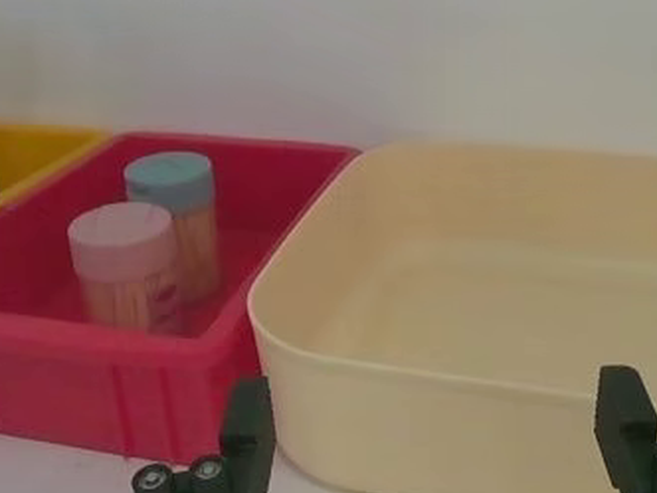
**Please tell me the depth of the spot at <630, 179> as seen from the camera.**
about 46.8 cm

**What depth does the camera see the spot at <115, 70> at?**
about 57.0 cm

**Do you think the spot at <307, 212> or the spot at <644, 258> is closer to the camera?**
the spot at <307, 212>

